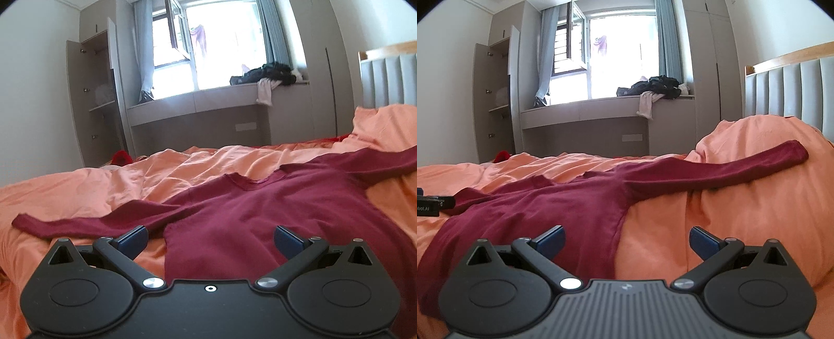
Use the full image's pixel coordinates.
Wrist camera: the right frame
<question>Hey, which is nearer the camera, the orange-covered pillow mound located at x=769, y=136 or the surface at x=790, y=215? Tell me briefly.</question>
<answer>Going with the surface at x=790, y=215.</answer>
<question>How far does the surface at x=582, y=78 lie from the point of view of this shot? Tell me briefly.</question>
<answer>2.32 meters, roughly.</answer>
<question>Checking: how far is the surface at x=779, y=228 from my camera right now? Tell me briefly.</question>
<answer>Maybe 0.22 meters.</answer>
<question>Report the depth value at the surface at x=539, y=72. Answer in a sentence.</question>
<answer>That's 2.04 meters.</answer>
